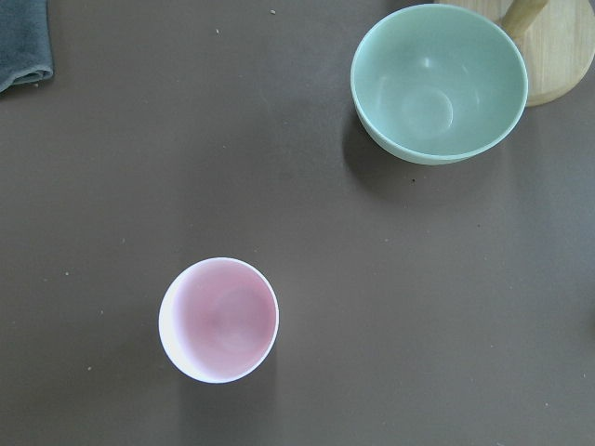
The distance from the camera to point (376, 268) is 355 millimeters.
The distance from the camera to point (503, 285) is 347 millimeters.
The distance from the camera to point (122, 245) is 370 millimeters.
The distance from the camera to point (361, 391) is 334 millimeters.
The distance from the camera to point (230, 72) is 403 millimeters.
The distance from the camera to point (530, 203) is 361 millimeters.
